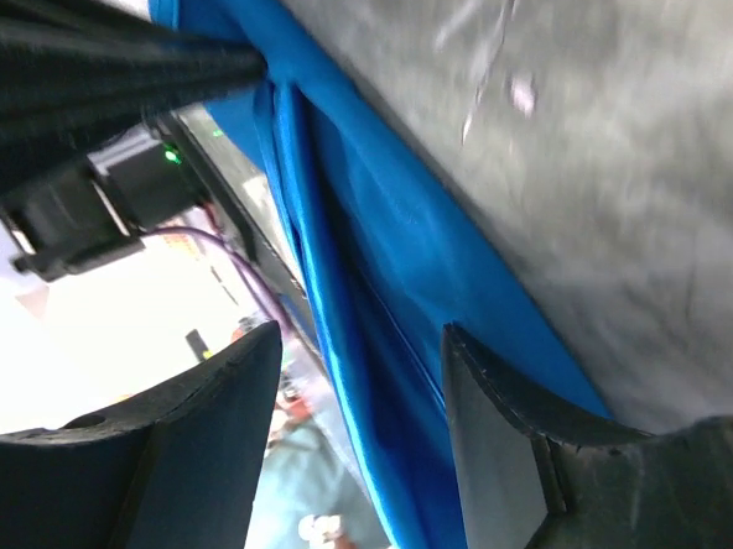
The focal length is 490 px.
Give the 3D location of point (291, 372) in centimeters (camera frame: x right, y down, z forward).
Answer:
(-11.1, 14.7, 72.7)

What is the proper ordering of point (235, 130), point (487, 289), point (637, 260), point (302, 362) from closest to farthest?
point (637, 260), point (487, 289), point (235, 130), point (302, 362)

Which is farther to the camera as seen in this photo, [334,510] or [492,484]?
[334,510]

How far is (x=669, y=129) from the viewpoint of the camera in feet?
0.213

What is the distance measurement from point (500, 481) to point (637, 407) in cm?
4.3

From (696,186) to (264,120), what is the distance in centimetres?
13.1

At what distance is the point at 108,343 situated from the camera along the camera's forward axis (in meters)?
2.423

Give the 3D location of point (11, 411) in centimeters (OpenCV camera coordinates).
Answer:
(-166.2, 64.1, 228.7)

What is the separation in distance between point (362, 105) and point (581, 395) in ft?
0.290

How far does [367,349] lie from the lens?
0.173m

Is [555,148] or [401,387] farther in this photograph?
[401,387]

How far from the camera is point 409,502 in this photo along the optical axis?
173mm

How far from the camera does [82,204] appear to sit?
371 mm

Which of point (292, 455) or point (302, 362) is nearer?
point (302, 362)

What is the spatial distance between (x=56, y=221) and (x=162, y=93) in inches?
11.16

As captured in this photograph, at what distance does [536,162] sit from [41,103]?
0.112 metres

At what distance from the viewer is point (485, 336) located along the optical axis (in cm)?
12.4

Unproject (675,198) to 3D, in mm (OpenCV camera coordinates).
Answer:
(45, -11, 69)

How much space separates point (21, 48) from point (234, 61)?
54mm

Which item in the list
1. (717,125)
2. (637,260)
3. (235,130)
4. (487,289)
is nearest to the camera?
(717,125)

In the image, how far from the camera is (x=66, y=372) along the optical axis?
2.358 metres

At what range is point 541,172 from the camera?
0.293 ft

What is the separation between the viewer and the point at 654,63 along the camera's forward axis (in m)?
0.062
